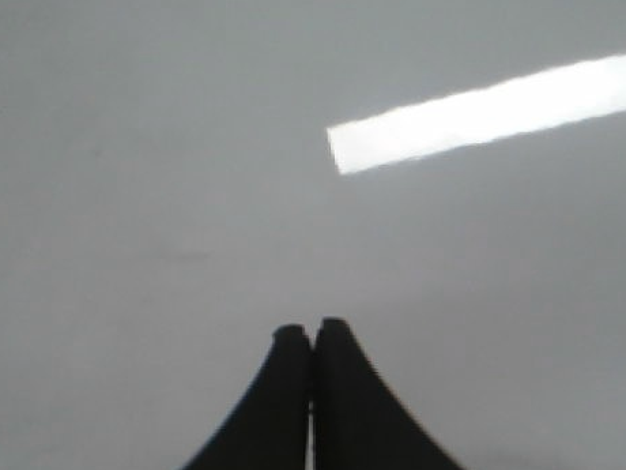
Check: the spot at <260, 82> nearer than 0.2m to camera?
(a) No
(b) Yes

a

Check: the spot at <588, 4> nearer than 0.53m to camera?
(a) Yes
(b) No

a

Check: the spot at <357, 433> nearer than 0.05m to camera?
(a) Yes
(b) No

b

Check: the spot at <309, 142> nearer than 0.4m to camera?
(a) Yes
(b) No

a

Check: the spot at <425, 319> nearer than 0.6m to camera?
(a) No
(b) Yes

b

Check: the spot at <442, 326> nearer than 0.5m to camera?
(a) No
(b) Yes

b

